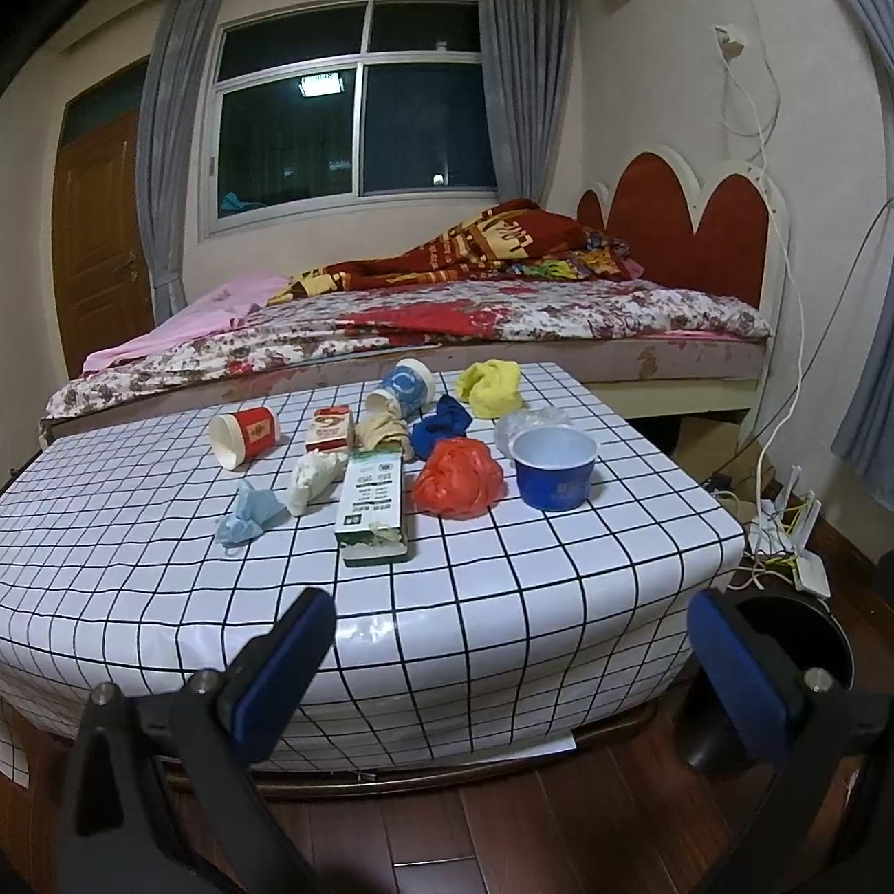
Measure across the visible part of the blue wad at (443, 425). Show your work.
Physical size ≈ 7.3 cm
Endpoints: (414, 454), (463, 406)
Apparent size = sqrt((463 - 414)^2 + (454 - 406)^2) = 69 px
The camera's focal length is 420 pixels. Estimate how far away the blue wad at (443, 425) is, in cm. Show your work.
Depth = focal length * physical size / apparent size = 420 * 7.3 / 69 = 44.4 cm
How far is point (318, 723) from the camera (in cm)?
28.1
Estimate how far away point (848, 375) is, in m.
0.783
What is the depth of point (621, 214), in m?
1.547
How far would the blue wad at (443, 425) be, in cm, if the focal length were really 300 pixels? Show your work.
Depth = focal length * physical size / apparent size = 300 * 7.3 / 69 = 31.7 cm
